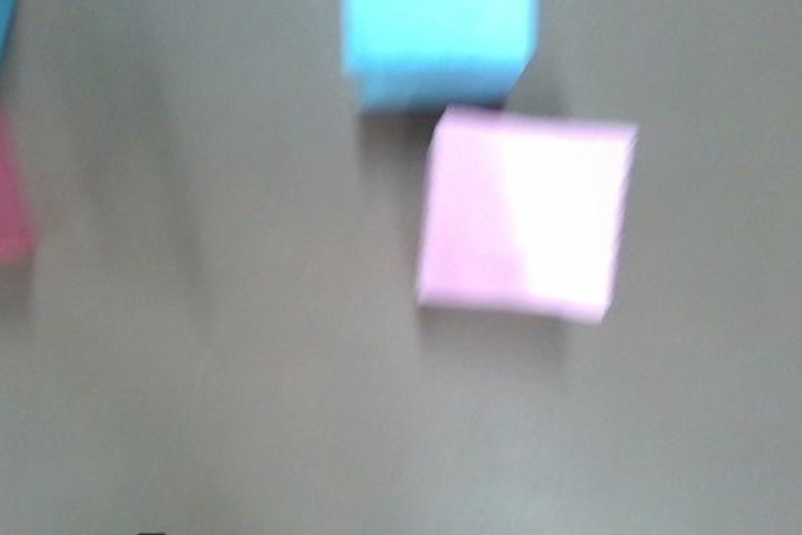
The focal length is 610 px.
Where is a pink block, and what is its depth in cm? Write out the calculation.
Position in the image: (527, 193)
Opposite edges: (428, 205), (620, 224)
Size in the image = √((620 - 428)² + (224 - 205)²) = 193 px
Actual size ≈ 6.5 cm
Distance from the camera = focal length · actual size / size in the image = 610 · 6.5 / 193 = 20.5 cm
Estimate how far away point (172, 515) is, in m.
0.284
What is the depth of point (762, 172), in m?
0.254
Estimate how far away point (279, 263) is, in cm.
26.5
